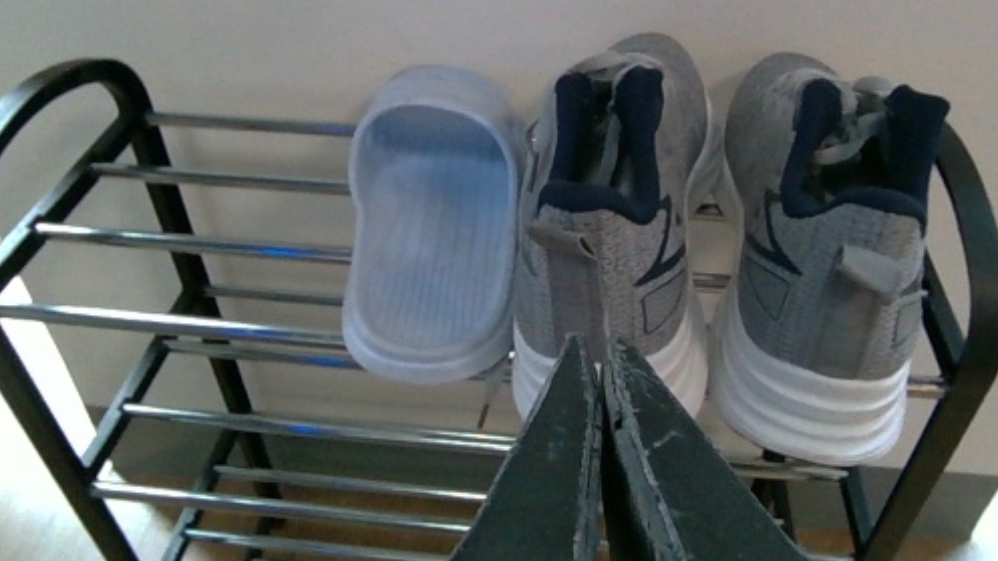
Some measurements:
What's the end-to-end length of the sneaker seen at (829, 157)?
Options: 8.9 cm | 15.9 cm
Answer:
15.9 cm
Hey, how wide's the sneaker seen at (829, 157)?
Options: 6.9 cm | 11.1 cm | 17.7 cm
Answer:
6.9 cm
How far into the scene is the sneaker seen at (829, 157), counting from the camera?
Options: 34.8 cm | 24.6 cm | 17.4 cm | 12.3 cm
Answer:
34.8 cm
